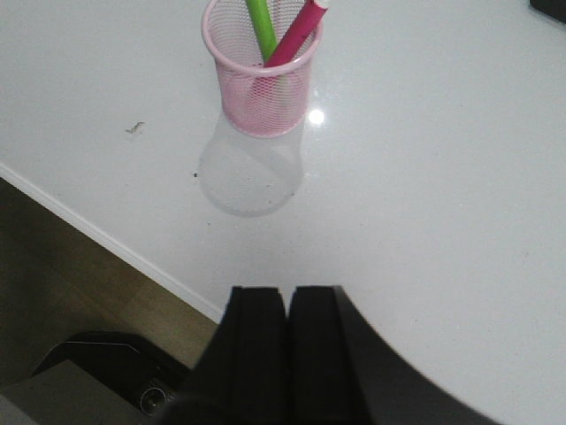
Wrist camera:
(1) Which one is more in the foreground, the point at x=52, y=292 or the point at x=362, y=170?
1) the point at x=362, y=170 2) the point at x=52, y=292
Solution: 1
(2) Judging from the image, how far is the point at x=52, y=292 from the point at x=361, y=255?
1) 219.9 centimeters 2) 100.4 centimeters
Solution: 2
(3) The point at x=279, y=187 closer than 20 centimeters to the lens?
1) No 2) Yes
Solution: 1
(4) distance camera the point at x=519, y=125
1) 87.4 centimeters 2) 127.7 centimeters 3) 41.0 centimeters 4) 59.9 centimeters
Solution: 3
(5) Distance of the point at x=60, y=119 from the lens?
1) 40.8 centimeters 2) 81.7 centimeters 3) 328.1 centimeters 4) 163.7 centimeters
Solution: 1
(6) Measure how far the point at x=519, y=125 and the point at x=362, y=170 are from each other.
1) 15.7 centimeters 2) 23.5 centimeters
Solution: 1
